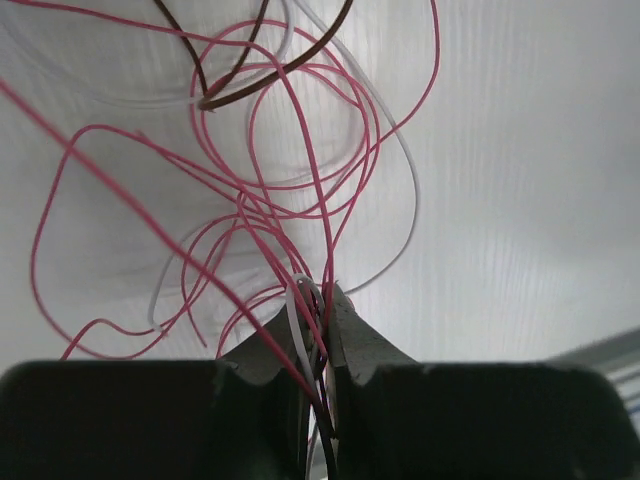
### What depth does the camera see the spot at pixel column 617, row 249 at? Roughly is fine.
23 cm

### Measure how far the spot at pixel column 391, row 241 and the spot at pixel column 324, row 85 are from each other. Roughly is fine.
8 cm

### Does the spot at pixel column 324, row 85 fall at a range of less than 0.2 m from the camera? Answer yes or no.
Yes

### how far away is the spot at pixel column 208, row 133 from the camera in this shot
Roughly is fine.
14 cm

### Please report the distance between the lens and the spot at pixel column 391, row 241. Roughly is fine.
18 cm

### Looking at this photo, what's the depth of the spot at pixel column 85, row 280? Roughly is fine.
15 cm

